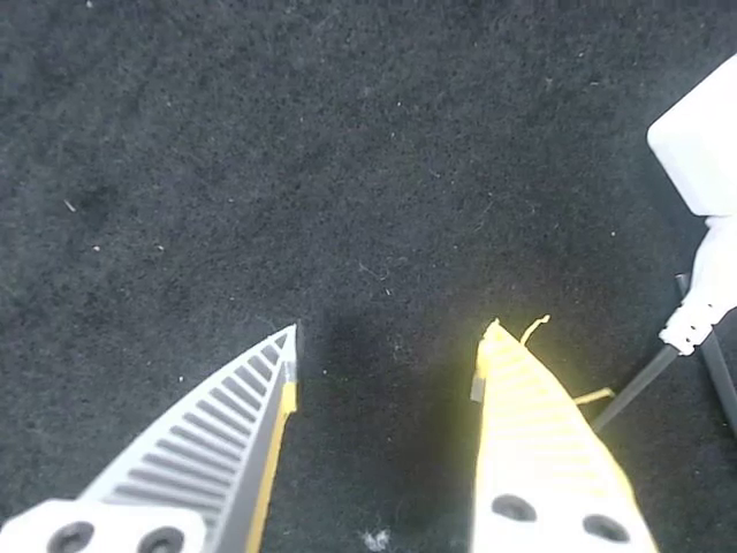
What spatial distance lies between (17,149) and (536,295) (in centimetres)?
13.9

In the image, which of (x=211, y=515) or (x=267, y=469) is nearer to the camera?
(x=211, y=515)

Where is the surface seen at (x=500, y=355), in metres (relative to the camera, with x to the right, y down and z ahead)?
(0.032, 0.019, 0.116)

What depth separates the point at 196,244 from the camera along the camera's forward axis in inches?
5.34

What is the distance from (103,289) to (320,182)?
0.062m

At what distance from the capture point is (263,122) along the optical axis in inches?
5.27

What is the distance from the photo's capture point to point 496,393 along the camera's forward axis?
0.103 metres

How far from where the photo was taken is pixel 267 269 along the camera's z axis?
138mm

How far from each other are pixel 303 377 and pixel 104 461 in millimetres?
57

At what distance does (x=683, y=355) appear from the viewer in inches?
5.94

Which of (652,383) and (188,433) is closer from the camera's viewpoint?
(188,433)

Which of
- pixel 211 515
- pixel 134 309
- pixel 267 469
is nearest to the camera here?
pixel 211 515

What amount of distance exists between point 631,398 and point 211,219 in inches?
4.93

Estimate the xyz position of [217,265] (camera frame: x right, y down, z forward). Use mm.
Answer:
(-36, -1, 137)

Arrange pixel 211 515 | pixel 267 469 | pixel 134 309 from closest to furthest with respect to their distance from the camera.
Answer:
pixel 211 515, pixel 267 469, pixel 134 309

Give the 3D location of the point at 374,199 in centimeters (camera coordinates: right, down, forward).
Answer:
(0.5, -1.8, 13.8)

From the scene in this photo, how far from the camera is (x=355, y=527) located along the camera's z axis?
0.147 m

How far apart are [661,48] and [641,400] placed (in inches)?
3.83

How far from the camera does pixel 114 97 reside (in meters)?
0.130

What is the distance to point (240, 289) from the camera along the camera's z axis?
0.452ft

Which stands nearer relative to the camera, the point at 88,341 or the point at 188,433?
the point at 188,433

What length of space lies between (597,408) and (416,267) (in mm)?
66

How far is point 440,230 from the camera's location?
0.141 meters
